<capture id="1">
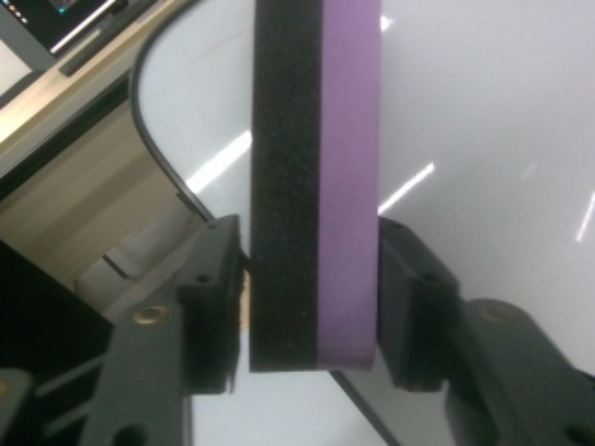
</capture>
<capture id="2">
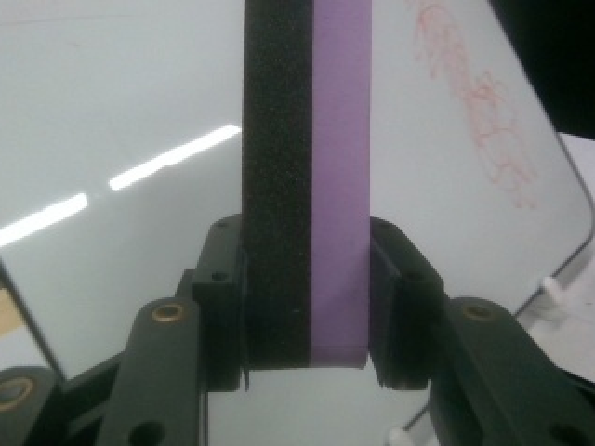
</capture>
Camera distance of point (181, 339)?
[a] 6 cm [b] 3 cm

a

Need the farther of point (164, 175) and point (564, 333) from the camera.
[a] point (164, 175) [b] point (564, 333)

b

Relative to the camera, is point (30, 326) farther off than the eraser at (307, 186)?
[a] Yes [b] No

a

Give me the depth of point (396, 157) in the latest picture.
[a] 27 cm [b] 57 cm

a

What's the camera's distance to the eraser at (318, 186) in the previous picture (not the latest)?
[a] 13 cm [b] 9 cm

b

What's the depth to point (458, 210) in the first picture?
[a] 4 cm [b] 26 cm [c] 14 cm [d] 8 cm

c

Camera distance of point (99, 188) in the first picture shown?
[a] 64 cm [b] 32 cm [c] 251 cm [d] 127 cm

d

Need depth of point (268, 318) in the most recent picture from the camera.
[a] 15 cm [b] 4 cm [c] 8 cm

c

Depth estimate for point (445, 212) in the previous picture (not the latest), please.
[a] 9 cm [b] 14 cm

b

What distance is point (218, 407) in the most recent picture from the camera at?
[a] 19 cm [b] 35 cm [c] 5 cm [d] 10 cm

a

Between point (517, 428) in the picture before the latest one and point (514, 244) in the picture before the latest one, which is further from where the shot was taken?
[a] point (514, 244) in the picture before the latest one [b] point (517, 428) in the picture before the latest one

a

